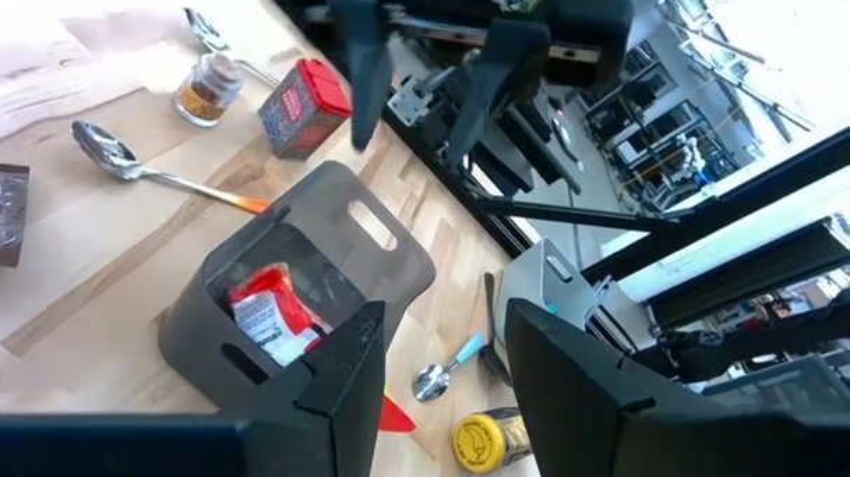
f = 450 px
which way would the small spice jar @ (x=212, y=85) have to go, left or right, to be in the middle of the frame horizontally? right
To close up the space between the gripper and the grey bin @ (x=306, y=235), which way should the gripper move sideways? left
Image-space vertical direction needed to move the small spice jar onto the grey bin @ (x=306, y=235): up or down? down
